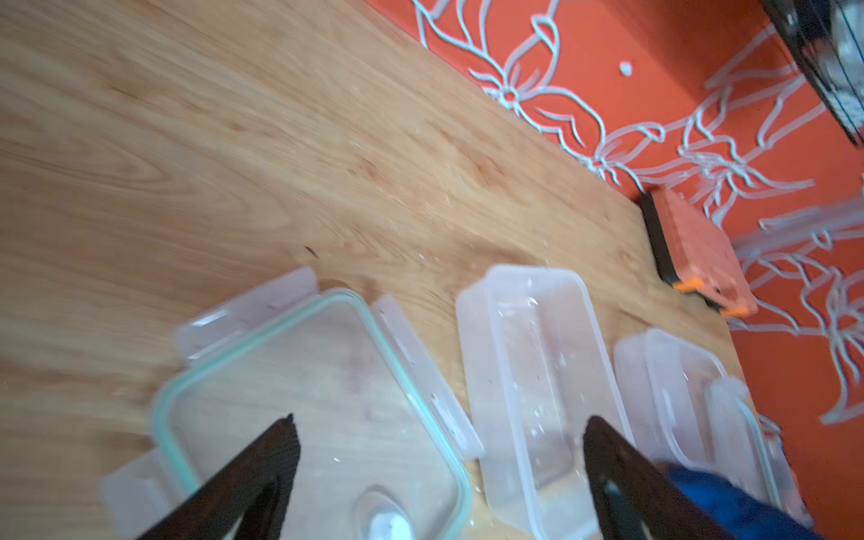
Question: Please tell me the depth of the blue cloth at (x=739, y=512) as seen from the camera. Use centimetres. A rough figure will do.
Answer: It's roughly 30 cm from the lens.

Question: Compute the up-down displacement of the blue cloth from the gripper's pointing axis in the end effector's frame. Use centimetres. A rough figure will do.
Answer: Nudge it 26 cm down.

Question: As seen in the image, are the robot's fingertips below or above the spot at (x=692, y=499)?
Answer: In the image, the robot's fingertips are above the spot at (x=692, y=499).

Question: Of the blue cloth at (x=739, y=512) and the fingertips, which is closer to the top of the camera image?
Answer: The fingertips are closer to the top edge than the blue cloth at (x=739, y=512).

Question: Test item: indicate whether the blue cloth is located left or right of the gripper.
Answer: Right, I think.

